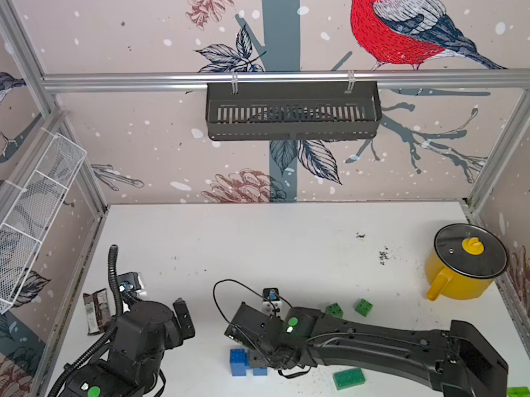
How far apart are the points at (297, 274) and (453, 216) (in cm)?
54.0
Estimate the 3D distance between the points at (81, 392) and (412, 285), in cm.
83.4
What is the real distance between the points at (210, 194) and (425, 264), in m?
0.675
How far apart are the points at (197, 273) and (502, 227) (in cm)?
87.6
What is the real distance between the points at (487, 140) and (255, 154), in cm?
65.1
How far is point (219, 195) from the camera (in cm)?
125.3
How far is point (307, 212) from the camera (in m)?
1.262
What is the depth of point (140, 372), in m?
0.520
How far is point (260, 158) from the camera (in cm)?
115.7
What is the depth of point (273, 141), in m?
1.113
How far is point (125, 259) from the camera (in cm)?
110.5
